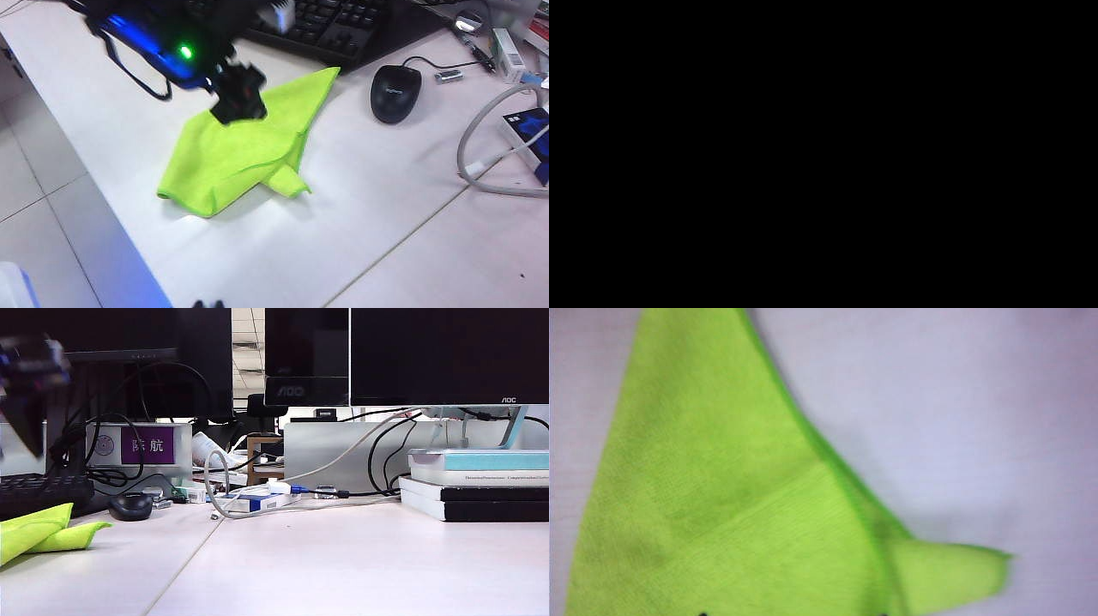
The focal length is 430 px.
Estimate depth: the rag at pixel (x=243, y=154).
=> 54.5 centimeters
